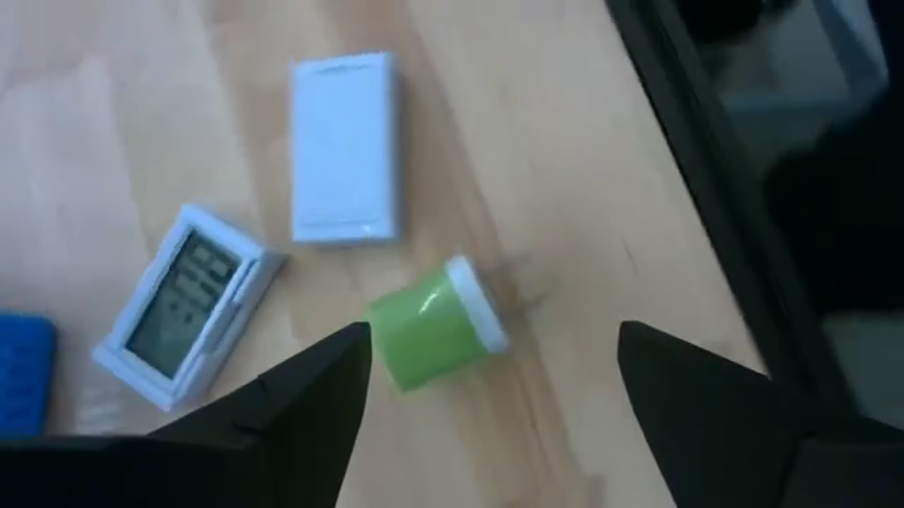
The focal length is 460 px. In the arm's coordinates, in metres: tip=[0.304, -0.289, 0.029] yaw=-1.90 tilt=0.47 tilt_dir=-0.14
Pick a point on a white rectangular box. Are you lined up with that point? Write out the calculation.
White rectangular box: pixel (342, 147)
Where the gripper would land: (498, 334)
Gap right in the image ≈ -0.048 m
Gap up in the image ≈ 0.058 m
Image right, in the arm's axes = (cos(yaw), sin(yaw)) = (cos(-1.90), sin(-1.90)) = (-0.323, -0.946)
Image up, in the arm's axes = (-sin(yaw), cos(yaw)) = (0.946, -0.323)
Move = gap right × image right + gap up × image up = -0.048 × (-0.323, -0.946) + 0.058 × (0.946, -0.323) = (0.070, 0.027) m
New position = tip + move = (0.304, -0.289) + (0.070, 0.027) = (0.374, -0.262) m
Length of the move = √(0.070² + 0.027²) = 0.075 m
Lined up (within 0.02 m)? 0.075 ≥ 0.02, so no
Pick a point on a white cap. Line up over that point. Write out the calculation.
White cap: pixel (479, 305)
Where the gripper would land: (498, 334)
Gap right in the image ≈ -0.005 m
Gap up in the image ≈ 0.008 m
Image right, in the arm's axes = (cos(yaw), sin(yaw)) = (cos(-1.90), sin(-1.90)) = (-0.323, -0.946)
Image up, in the arm's axes = (-sin(yaw), cos(yaw)) = (0.946, -0.323)
Move = gap right × image right + gap up × image up = -0.005 × (-0.323, -0.946) + 0.008 × (0.946, -0.323) = (0.009, 0.002) m
New position = tip + move = (0.304, -0.289) + (0.009, 0.002) = (0.313, -0.287) m
Length of the move = √(0.009² + 0.002²) = 0.009 m
Already lined up (within 0.02 m)? 0.009 < 0.02, so yes
